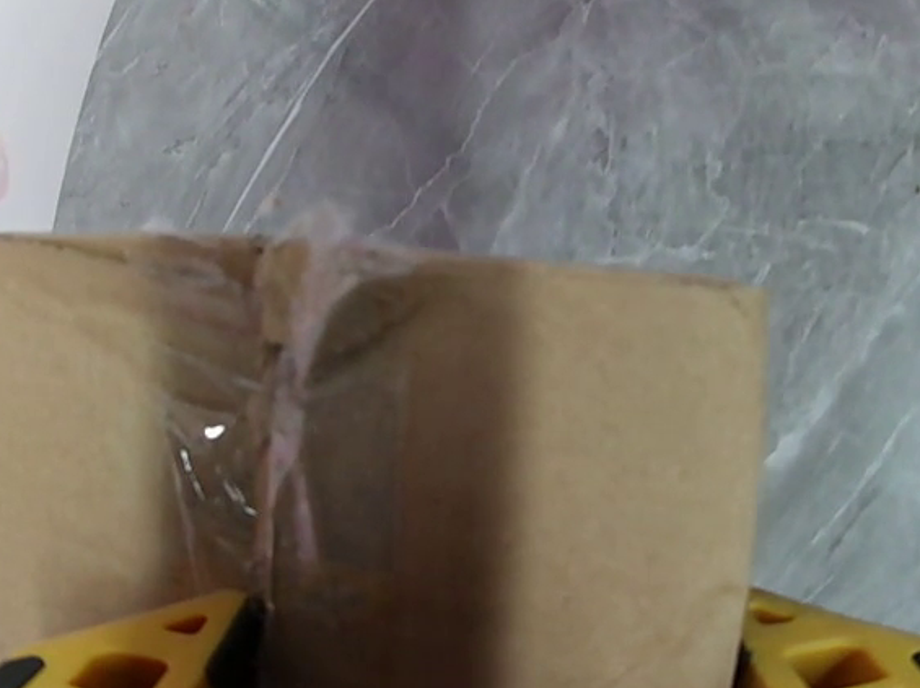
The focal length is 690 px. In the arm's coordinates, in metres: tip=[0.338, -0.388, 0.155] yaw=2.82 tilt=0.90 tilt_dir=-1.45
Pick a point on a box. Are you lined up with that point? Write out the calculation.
Box: at (494, 461)
Where the gripper would land if it went straight down: (497, 622)
Gap right in the picture ≈ 0.012 m
Gap up in the picture ≈ 0.023 m
Picture right, in the arm's axes = (cos(yaw), sin(yaw)) = (cos(2.82), sin(2.82)) = (-0.949, 0.316)
Picture up, in the arm's axes = (-sin(yaw), cos(yaw)) = (-0.316, -0.949)
Move = gap right × picture right + gap up × picture up = 0.012 × (-0.949, 0.316) + 0.023 × (-0.316, -0.949) = (-0.019, -0.018) m
Target = tip + move = (0.338, -0.388) + (-0.019, -0.018) = (0.319, -0.406) m
Distance to move = √((-0.019)² + (-0.018)²) = 0.026 m
Lined up (within 0.02 m)? 0.026 ≥ 0.02, so no
